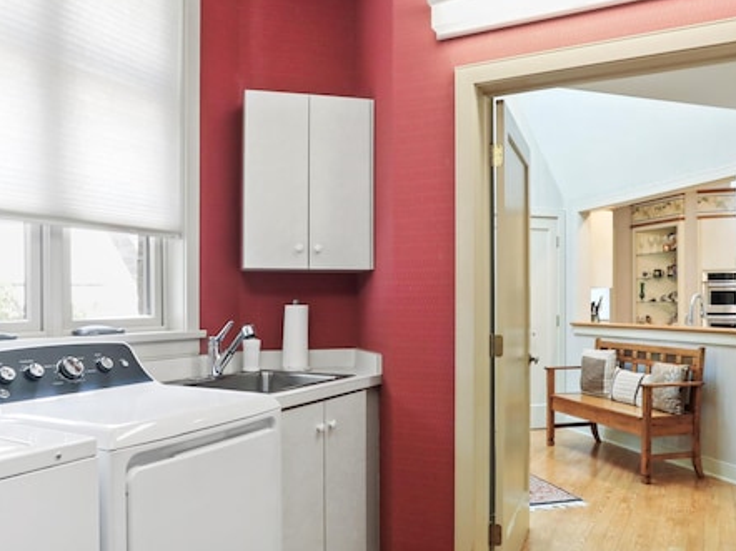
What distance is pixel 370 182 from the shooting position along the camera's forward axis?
2714 mm

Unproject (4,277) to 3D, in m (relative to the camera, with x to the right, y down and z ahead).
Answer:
(-1.21, 0.01, 2.12)

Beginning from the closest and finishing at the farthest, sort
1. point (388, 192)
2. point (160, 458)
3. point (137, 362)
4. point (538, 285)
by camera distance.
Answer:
1. point (160, 458)
2. point (137, 362)
3. point (388, 192)
4. point (538, 285)

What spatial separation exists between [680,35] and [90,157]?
200cm

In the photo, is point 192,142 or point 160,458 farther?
point 192,142

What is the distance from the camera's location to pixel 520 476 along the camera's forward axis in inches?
119

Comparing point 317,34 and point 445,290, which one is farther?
point 317,34

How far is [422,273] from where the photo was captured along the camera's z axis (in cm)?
249

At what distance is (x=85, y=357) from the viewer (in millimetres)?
1957

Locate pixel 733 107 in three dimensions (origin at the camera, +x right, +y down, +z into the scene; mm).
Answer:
(2311, -1062, 4048)

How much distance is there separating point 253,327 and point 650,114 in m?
4.02

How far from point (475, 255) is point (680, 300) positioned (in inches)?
240

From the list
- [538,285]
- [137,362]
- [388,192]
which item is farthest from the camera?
[538,285]

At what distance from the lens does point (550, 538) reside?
3190 millimetres

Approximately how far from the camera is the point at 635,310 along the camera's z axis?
8132 millimetres

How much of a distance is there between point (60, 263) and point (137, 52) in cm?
86

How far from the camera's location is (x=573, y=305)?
6.36 meters

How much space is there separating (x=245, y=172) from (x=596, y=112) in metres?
4.01

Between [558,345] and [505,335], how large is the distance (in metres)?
3.95

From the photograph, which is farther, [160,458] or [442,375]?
[442,375]

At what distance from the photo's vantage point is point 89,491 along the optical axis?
1302mm

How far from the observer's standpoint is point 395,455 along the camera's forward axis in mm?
2535

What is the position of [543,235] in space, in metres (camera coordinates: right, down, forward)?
(1.77, -0.40, 6.44)
